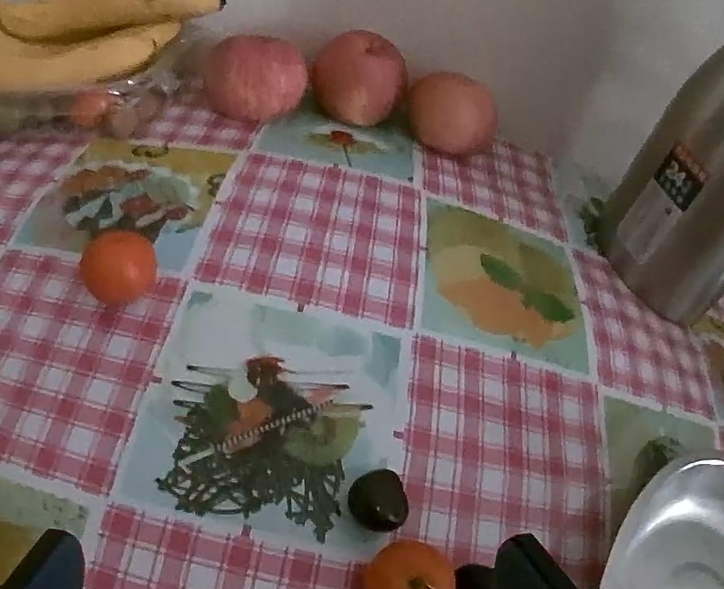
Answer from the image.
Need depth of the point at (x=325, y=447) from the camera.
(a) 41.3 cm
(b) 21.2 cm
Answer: b
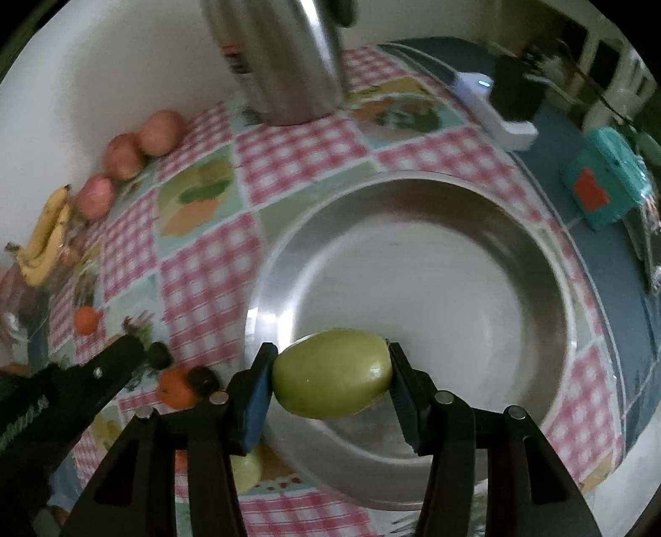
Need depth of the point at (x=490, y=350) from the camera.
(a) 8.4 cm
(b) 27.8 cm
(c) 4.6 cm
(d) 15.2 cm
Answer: d
